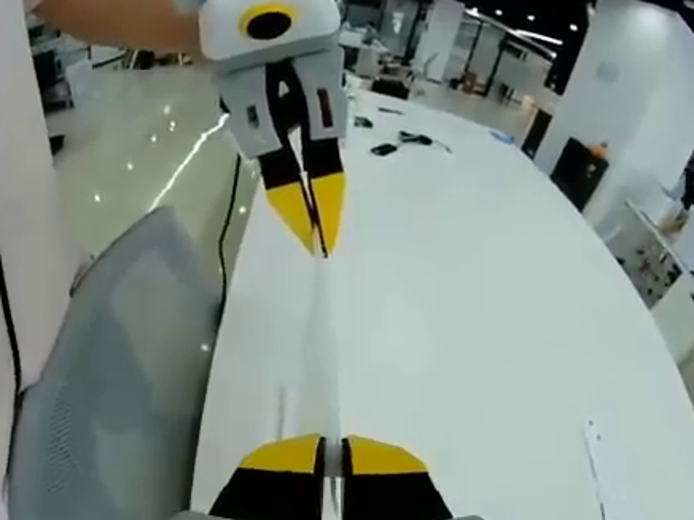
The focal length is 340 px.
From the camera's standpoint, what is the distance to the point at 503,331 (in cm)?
53.3

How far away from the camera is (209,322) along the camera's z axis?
41.8 cm

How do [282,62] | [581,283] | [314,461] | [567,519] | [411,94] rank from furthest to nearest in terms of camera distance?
[411,94]
[581,283]
[567,519]
[282,62]
[314,461]

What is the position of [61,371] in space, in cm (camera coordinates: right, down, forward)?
(-23.2, 8.8, 18.9)

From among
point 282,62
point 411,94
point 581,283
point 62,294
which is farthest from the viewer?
point 411,94

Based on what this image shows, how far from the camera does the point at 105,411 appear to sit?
0.221 m

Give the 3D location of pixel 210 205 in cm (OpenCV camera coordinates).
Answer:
(-90.5, -37.0, 210.7)

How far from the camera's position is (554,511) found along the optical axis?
0.299 m

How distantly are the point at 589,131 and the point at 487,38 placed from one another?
411.3cm

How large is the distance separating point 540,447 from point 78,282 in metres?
0.610

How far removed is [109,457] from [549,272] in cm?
88.5

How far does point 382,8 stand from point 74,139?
17.556 ft

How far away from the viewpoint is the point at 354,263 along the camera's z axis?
1.861 feet

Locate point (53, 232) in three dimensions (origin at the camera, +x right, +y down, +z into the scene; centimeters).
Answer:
(-23.1, -2.5, 19.1)

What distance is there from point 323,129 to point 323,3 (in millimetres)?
74

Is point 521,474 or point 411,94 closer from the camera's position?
point 521,474

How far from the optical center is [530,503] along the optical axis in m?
0.308

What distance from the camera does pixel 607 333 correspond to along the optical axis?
0.610 m

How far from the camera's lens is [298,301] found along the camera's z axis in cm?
47.8

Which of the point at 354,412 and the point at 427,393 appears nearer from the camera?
the point at 354,412

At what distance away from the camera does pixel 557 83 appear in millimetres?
2615

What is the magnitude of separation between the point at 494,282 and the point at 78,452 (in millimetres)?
691

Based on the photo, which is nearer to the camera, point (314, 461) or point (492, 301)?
point (314, 461)
